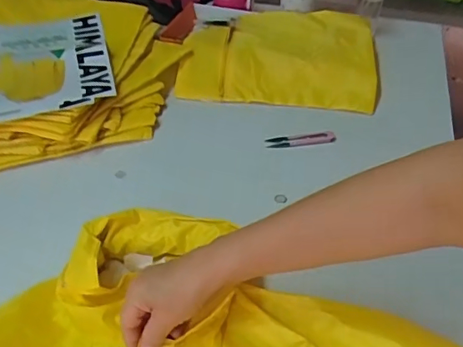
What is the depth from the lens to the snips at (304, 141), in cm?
72.9
